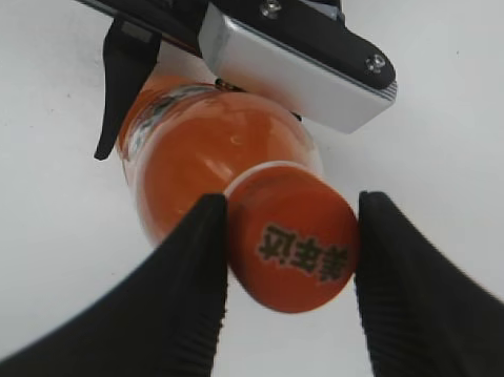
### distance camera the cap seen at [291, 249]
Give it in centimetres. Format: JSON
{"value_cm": 10.7}

